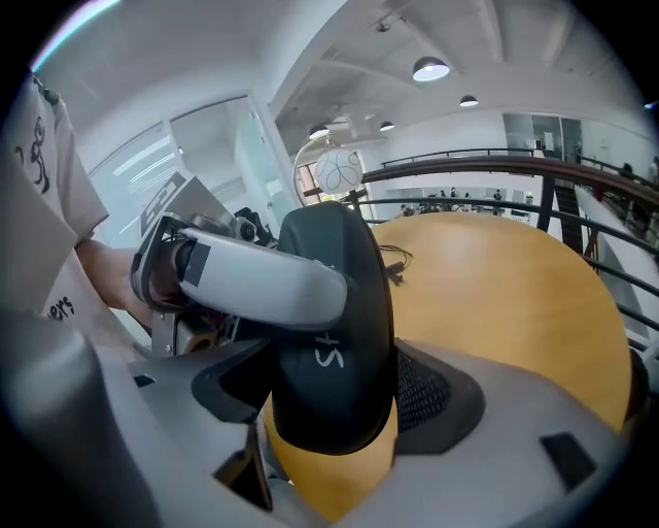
- Which one is closer to the lens, point [263, 128] or the case at [335, 383], in this image?
(A) point [263, 128]
(B) the case at [335, 383]
- B
- How much deeper does point [394, 136] sit in the image than point [279, 221]?
(A) 3.78 meters
(B) 1.91 meters
(C) 2.69 meters
- B
- Point [368, 152] closer than 3.2 meters to the lens?
(A) Yes
(B) No
- B
- Distance, point [368, 152] to the case at [335, 383]?
(A) 6.38 meters
(B) 11.50 meters
(C) 1.97 meters
(D) 3.55 meters
- A
- Point [369, 138] further away than point [359, 370]?
(A) Yes
(B) No
- A
- What's the depth of point [203, 273] in this frame?
(A) 0.07 meters
(B) 0.10 meters
- A
